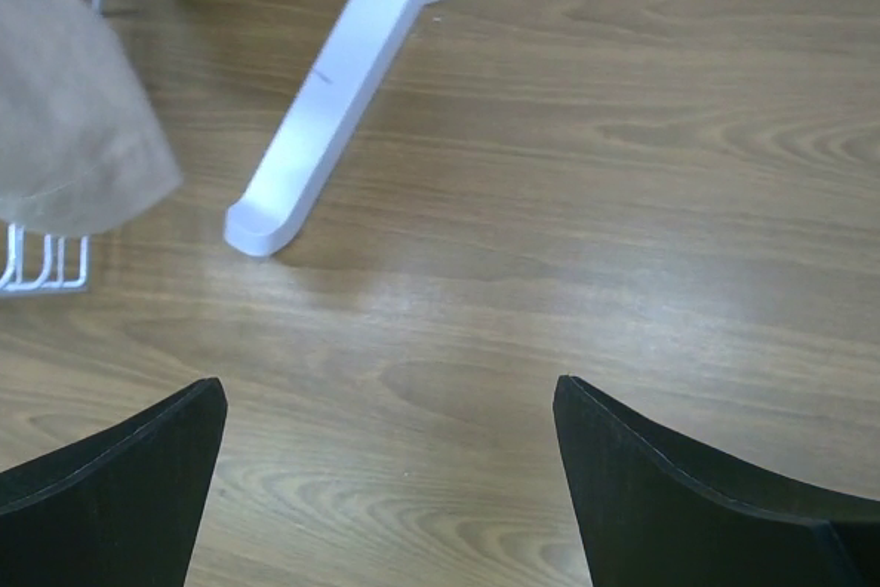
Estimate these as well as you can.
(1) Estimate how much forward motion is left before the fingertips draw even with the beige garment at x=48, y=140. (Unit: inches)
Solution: approx. 2.5 inches
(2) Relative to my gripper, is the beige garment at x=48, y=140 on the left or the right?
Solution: left
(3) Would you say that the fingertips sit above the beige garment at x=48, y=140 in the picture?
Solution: no
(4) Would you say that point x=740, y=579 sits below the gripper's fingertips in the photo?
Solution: yes
